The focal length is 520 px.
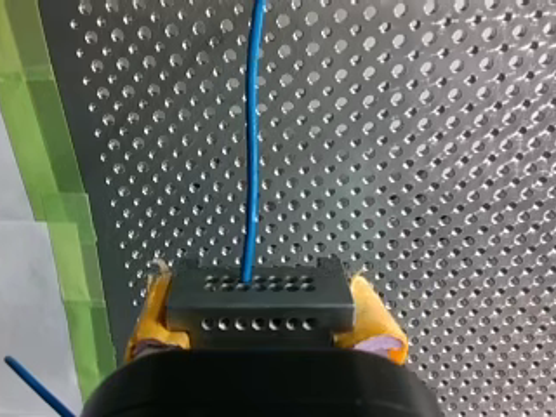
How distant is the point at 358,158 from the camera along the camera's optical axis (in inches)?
16.23

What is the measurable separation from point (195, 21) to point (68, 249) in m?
0.23

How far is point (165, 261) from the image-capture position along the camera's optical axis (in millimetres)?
456

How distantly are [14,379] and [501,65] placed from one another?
0.53 m

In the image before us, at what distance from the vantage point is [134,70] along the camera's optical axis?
0.39 metres

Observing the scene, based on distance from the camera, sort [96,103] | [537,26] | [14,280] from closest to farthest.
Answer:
[537,26] < [96,103] < [14,280]

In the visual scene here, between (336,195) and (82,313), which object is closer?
(336,195)

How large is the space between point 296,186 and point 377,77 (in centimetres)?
10.3

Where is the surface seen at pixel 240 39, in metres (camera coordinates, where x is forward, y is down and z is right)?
(0.378, -0.121, -0.027)

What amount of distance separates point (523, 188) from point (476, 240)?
2.12 inches

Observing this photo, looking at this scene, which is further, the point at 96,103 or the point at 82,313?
the point at 82,313

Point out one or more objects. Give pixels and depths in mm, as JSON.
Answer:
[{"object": "table", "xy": [445, 174], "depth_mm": 416}]

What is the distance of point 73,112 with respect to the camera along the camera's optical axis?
0.40 metres

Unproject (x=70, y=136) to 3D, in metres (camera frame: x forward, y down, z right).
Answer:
(0.411, -0.057, -0.165)

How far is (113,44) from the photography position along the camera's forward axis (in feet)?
1.25

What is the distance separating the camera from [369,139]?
15.95 inches

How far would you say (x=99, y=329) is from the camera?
491 millimetres

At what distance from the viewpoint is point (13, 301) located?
48.5 cm
